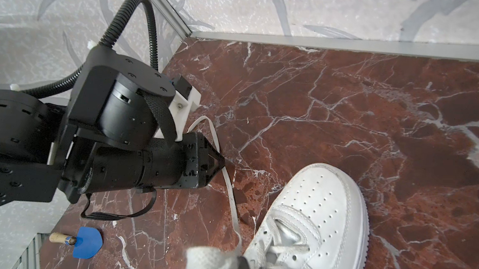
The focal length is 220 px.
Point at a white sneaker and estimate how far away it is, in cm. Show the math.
Location: (306, 252)
Edge pixels: (255, 233), (363, 268)
Apparent size = sqrt((363 - 255)^2 + (268 - 233)^2) = 114 px
Actual size: about 10.5 cm
Depth = focal length * actual size / apparent size = 220 * 10.5 / 114 = 20.3 cm
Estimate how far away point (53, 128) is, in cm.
19.0
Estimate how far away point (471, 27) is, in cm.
25.2
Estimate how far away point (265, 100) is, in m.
0.379
